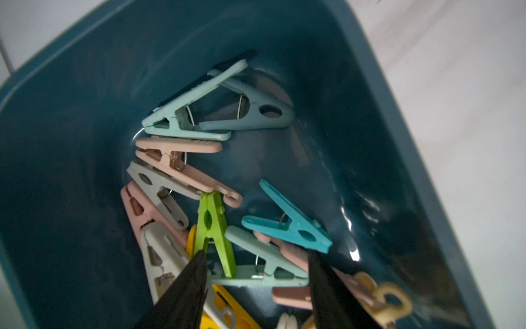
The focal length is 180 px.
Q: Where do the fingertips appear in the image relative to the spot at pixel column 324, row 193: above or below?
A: below
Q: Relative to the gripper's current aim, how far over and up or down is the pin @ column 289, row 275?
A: right 1.9 cm / down 2.3 cm
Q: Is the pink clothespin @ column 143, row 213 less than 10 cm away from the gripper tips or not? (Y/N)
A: Y
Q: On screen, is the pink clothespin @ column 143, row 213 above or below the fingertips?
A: above
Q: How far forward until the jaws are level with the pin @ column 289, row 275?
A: ~0.9 cm
